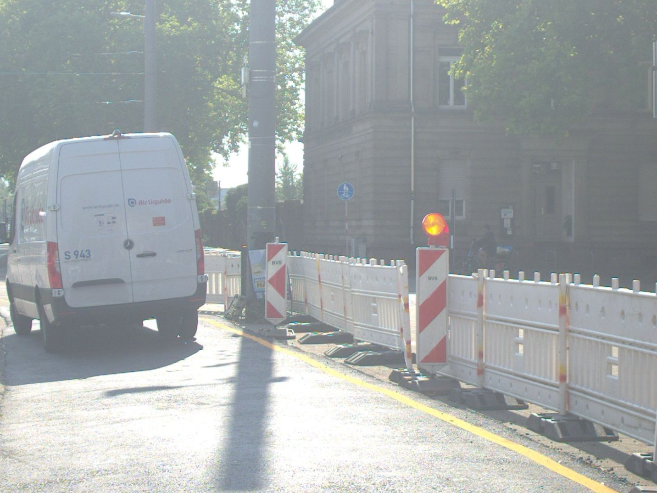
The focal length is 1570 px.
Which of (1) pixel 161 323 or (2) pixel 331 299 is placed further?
(2) pixel 331 299

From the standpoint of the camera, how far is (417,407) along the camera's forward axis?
1210 cm

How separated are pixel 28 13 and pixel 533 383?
60753mm

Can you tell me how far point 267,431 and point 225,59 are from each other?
62.6 meters

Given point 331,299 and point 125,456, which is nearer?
point 125,456

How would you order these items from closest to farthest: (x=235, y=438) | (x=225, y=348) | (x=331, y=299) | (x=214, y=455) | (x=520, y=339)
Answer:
(x=214, y=455) < (x=235, y=438) < (x=520, y=339) < (x=225, y=348) < (x=331, y=299)

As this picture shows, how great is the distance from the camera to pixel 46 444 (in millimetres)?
11371

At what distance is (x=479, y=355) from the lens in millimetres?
13716

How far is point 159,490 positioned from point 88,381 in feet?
23.1

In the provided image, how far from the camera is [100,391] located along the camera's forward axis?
14.6m

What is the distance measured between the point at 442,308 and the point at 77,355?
6.98 meters

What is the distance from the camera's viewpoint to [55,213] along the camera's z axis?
19.2 m

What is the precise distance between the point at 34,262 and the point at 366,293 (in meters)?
5.62

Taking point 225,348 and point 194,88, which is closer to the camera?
point 225,348

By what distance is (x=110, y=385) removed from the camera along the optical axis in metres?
15.1

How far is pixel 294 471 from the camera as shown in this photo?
9141 millimetres

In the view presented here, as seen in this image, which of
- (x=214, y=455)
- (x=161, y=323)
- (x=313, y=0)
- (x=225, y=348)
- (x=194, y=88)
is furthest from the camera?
(x=313, y=0)

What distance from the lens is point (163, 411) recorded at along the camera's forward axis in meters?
12.7

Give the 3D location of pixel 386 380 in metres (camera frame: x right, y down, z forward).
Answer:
(0.53, 1.22, 14.35)

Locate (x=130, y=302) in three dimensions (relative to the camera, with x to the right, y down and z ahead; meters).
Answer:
(-2.37, 0.66, 18.81)

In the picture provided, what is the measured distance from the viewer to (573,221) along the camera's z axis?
5679 cm

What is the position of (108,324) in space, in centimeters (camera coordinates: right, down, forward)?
(-277, 97, 1978)

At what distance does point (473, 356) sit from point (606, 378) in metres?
3.15
